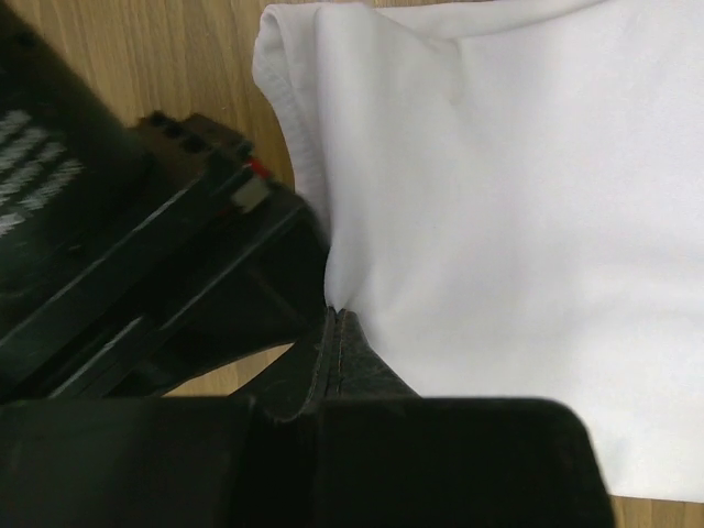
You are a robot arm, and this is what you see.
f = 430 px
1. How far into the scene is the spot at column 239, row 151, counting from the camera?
Around 0.108 meters.
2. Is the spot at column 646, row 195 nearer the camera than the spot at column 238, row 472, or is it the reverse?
The spot at column 238, row 472, it seems.
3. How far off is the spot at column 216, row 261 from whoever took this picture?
That's 0.119 meters.
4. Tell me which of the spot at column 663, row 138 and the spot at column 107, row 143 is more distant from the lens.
The spot at column 663, row 138 is the farther one.
